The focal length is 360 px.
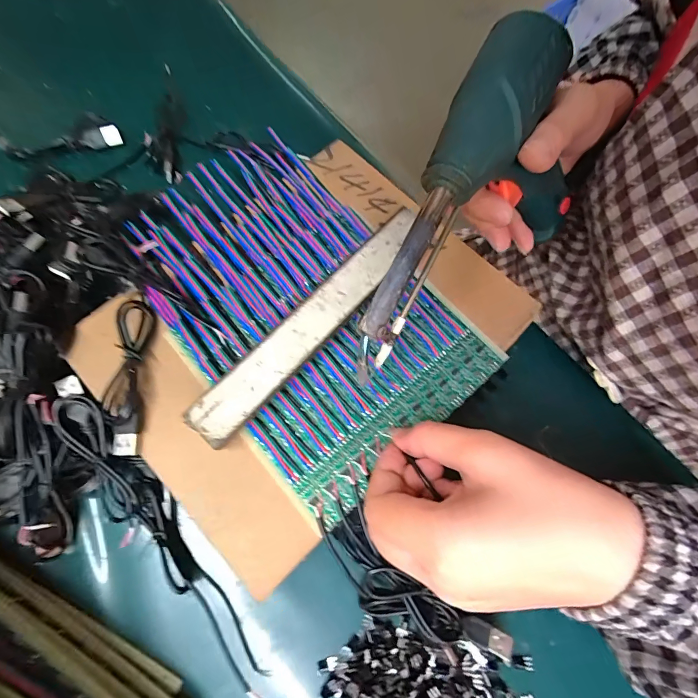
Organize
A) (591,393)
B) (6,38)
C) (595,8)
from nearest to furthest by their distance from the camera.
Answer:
(591,393), (6,38), (595,8)

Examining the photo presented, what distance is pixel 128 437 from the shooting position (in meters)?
0.213

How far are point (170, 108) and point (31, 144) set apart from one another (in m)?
0.126

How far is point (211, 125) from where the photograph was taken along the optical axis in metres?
0.355

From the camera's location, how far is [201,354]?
0.757 feet

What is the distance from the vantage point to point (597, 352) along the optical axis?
0.250m

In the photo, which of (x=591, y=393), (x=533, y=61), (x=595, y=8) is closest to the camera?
(x=533, y=61)

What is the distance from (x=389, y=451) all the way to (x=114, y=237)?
0.763 feet

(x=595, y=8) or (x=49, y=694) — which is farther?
(x=595, y=8)

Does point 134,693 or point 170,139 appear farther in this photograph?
point 170,139

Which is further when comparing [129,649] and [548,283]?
[548,283]

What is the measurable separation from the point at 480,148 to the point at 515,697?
309 mm

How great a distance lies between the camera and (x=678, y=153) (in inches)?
7.41

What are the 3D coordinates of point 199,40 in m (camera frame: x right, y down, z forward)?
(-0.198, -0.407, 0.476)

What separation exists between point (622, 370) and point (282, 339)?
0.726 feet

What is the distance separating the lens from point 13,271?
236 mm

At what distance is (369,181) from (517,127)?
5.22 inches

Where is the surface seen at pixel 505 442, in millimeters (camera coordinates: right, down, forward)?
(76, 45, 174)

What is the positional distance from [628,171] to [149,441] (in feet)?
1.071

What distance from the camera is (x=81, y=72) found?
1.497 feet

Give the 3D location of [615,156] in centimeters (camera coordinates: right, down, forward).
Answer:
(16.8, -12.2, 22.8)

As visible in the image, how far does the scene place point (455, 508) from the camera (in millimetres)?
154

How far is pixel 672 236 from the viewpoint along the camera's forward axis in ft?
0.638
